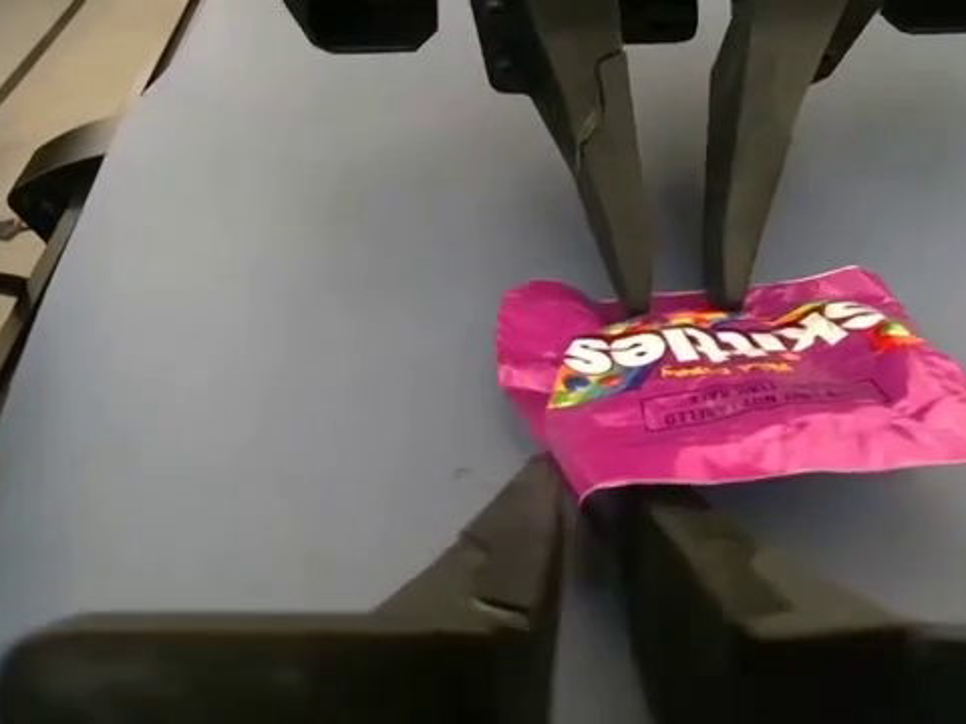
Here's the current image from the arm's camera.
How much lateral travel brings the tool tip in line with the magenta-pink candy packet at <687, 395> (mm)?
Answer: Right 12 mm
